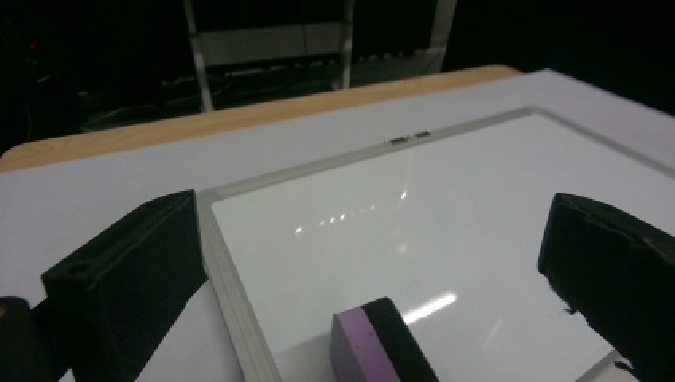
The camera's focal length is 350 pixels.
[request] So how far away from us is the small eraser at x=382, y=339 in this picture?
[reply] 14.5 centimeters
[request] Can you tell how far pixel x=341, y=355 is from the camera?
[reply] 16.1 centimeters
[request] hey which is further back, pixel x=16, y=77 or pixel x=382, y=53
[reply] Pixel x=382, y=53
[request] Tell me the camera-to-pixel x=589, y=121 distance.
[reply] 45.7 centimeters
